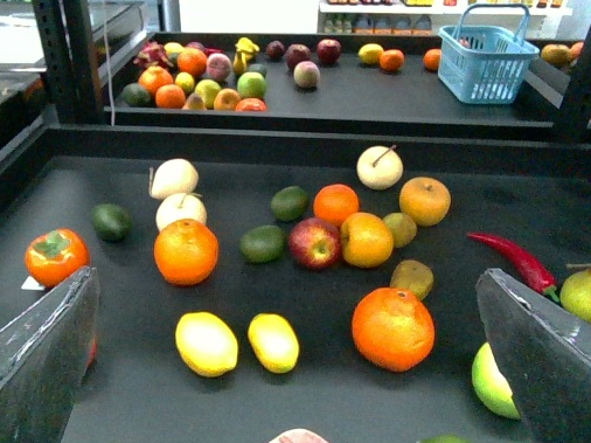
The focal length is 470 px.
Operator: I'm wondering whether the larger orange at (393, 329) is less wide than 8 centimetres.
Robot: No
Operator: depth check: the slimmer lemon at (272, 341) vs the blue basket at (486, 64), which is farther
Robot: blue basket
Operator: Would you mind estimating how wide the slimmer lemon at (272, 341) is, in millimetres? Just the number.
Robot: 58
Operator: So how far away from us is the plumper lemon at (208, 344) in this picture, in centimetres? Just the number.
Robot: 56.5
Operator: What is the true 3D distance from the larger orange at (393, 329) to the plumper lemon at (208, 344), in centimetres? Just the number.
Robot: 22.2
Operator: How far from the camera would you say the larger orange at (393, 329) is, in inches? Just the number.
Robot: 21.8
